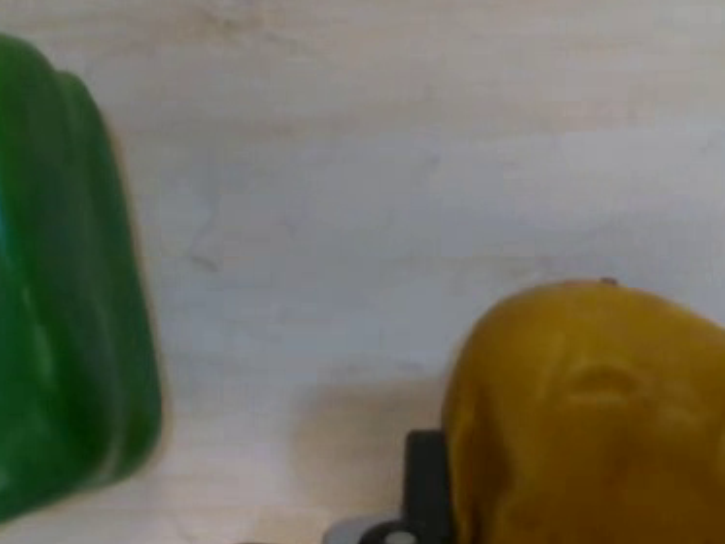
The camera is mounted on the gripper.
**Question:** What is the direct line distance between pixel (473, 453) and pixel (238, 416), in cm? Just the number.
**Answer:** 7.6

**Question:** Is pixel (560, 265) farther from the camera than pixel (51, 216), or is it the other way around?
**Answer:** pixel (560, 265)

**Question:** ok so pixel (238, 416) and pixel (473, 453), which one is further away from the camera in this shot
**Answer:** pixel (238, 416)

